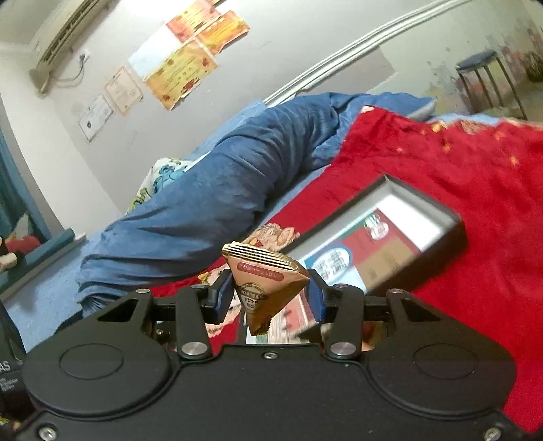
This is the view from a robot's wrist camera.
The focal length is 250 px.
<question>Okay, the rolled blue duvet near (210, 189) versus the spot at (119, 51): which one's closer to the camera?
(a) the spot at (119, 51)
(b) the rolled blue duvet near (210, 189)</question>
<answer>(b)</answer>
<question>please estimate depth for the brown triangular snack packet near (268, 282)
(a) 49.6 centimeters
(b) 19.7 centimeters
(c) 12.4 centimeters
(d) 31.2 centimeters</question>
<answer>(c)</answer>
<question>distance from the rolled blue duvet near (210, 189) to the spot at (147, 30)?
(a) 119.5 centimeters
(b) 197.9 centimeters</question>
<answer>(a)</answer>
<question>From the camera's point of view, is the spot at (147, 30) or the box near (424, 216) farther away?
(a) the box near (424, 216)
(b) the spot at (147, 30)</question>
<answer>(b)</answer>
